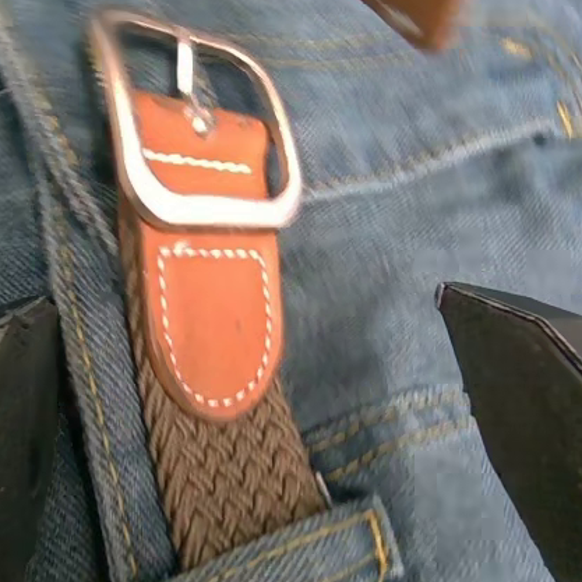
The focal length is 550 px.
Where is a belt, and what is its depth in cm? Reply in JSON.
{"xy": [200, 222], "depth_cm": 9.7}
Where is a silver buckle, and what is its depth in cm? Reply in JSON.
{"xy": [168, 208], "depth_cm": 9.4}
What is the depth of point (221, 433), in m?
0.092
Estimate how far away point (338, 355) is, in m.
0.112
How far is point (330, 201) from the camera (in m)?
0.122
